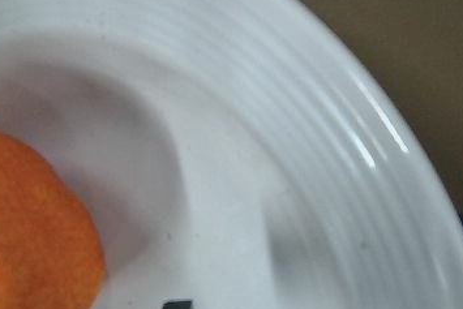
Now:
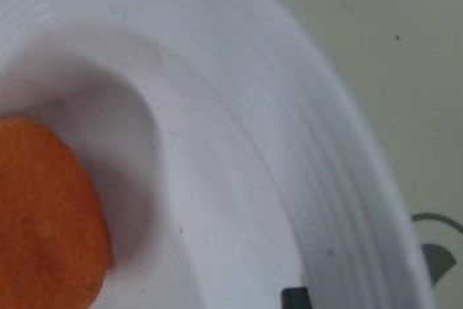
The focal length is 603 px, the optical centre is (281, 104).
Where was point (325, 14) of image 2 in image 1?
out of view
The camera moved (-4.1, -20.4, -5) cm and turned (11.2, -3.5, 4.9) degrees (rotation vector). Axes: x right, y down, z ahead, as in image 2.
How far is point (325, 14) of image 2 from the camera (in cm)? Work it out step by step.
In image 1: out of view, so can't triangulate
Estimated depth: about 20.8 cm
